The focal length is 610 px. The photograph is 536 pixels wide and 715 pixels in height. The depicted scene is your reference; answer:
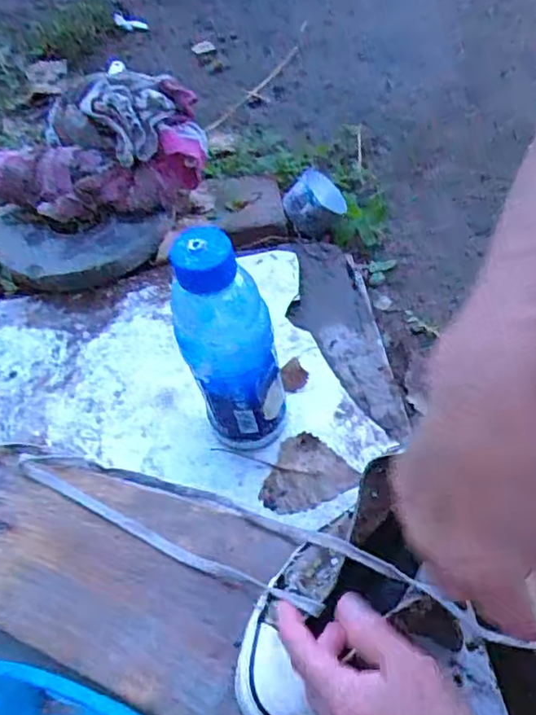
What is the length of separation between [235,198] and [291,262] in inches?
5.26

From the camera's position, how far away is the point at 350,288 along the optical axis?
2.185ft

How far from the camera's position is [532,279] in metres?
0.241

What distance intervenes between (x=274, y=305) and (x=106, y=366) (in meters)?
0.180

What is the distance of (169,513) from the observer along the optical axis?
462mm

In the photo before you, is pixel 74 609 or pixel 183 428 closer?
pixel 74 609

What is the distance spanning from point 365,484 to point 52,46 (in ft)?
3.441

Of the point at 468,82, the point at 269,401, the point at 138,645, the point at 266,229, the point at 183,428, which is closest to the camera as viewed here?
the point at 138,645

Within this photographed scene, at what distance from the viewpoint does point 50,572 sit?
0.433m

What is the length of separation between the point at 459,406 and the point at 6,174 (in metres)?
0.638

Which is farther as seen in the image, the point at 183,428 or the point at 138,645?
the point at 183,428

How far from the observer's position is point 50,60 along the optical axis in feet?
3.695

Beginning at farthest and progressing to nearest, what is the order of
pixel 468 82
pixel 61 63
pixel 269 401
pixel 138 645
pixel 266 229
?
pixel 61 63
pixel 468 82
pixel 266 229
pixel 269 401
pixel 138 645

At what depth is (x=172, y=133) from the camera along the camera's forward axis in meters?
0.652

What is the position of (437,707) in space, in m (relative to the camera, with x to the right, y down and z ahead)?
(0.081, 0.168, 0.280)

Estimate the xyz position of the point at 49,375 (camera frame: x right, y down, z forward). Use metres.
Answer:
(-0.217, 0.019, 0.632)

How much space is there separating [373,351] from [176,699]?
1.166ft

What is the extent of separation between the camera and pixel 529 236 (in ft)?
0.795

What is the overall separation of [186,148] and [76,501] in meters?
0.387

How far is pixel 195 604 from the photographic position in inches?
16.68

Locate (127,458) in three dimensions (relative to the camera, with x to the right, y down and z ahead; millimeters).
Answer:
(-125, 92, 558)

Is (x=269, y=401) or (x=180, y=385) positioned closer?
(x=269, y=401)

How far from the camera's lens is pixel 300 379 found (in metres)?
0.571
